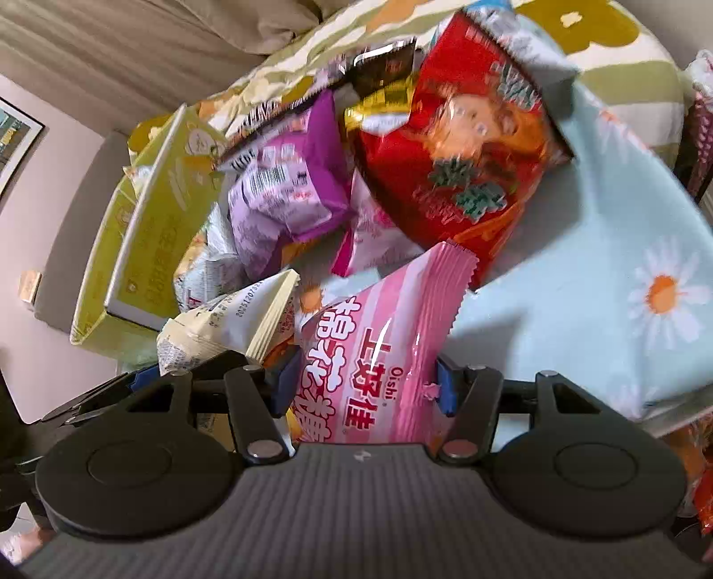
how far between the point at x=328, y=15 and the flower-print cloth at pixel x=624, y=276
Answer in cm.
143.2 centimetres
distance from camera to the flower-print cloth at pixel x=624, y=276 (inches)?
5.2 inches
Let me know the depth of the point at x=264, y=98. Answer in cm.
96.3 centimetres
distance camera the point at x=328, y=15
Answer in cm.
104.4 centimetres
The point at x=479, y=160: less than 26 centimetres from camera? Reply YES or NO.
YES
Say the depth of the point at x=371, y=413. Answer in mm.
111 millimetres
